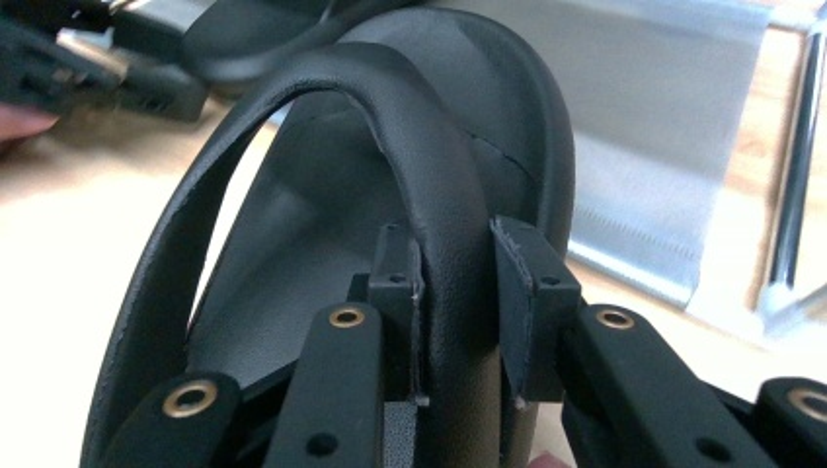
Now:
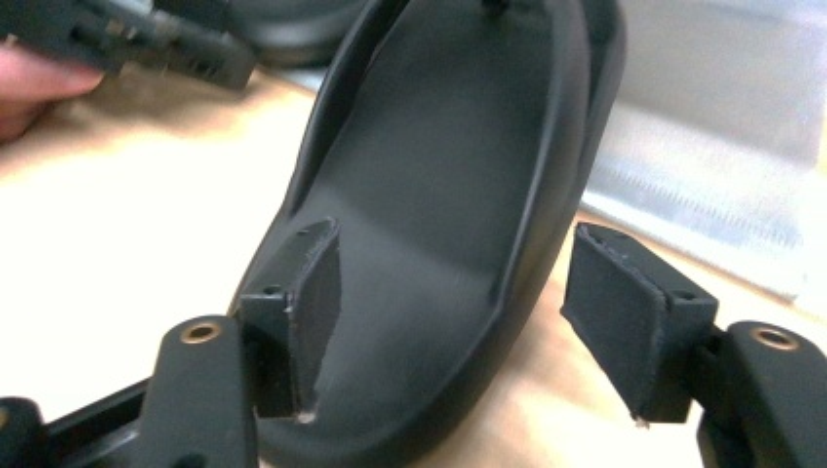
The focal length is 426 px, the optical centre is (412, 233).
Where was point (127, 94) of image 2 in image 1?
[90, 127]
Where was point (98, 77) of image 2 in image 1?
[53, 118]
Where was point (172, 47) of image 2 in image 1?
[121, 88]
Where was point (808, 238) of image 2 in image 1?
[709, 249]
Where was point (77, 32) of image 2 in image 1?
[27, 79]
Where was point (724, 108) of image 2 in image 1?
[648, 125]
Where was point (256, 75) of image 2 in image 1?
[210, 104]
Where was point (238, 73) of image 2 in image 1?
[189, 107]
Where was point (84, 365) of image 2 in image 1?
[42, 388]
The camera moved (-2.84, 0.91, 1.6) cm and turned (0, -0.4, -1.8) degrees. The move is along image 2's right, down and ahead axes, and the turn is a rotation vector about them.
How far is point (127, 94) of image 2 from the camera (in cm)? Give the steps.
Same point in image 1: (90, 127)
Lens distortion: small
Corrected for the turn = (90, 127) rotated by (0, 0.4, 1.8) degrees = (98, 118)
Disparity in x = 98 - 127 = -29 px
Pixels from centre = 98 - 412 = -314 px
Depth = (focal length × move right - pixels from centre × move ahead) / disparity = (426 × (-2.84) - (-314) × 1.6) / (-29) = (-1209.84 - (-502.4)) / (-29) = -707.44 / (-29) = 24.4 cm
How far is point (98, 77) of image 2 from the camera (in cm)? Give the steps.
Same point in image 1: (53, 118)
Lens distortion: small
Corrected for the turn = (53, 118) rotated by (0, 0.4, 1.8) degrees = (62, 108)
Disparity in x = 62 - 98 = -36 px
Pixels from centre = 62 - 412 = -350 px
Depth = (focal length × move right - pixels from centre × move ahead) / disparity = (426 × (-2.84) - (-350) × 1.6) / (-36) = (-1209.84 - (-560)) / (-36) = -649.84 / (-36) = 18.1 cm
